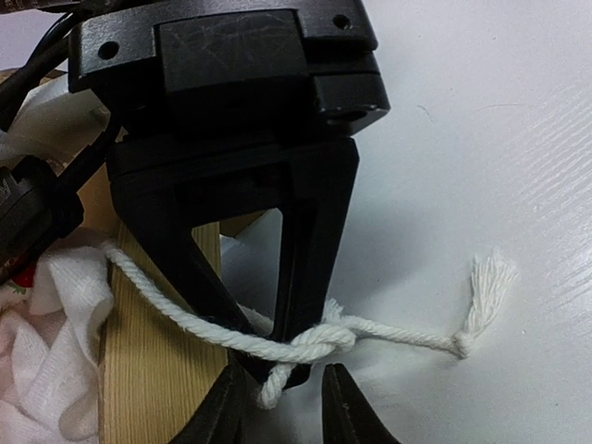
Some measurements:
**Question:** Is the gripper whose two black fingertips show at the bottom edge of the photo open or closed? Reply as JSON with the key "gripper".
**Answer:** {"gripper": "open"}

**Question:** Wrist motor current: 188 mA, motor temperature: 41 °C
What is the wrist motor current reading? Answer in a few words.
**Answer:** 188 mA

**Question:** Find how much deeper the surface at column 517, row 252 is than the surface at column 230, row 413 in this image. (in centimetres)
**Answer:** 3

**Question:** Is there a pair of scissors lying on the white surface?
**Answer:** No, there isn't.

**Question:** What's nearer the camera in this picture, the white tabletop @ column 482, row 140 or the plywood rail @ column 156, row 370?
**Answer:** plywood rail

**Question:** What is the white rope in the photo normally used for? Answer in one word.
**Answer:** Tying

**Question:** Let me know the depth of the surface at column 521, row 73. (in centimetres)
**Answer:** 11

